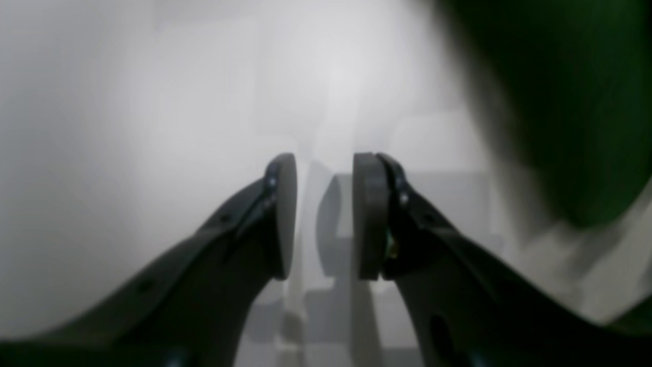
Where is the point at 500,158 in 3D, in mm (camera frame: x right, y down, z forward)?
(83, -12, 139)

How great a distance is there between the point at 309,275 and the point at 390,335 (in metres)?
0.050

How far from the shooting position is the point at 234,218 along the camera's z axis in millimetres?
81

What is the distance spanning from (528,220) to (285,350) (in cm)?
13.4

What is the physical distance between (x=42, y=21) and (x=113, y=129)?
0.056m

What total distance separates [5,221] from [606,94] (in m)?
0.284

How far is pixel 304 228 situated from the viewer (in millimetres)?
140

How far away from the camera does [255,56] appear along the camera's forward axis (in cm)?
13.5

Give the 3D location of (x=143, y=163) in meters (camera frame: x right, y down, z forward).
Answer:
(-0.083, -0.009, 0.135)

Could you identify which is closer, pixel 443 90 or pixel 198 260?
pixel 198 260

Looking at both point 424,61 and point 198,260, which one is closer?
point 198,260

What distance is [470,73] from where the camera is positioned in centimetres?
13.6

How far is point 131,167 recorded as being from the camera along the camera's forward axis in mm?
135

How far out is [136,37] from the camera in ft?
0.435

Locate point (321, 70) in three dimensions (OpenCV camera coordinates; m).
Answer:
(-0.002, -0.051, 0.136)

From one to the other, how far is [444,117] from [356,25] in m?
0.058

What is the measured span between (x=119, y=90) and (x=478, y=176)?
0.169m

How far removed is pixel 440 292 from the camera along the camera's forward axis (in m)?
0.071

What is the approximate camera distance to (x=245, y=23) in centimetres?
13.4

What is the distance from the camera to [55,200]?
0.445 feet

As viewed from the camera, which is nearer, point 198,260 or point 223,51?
point 198,260
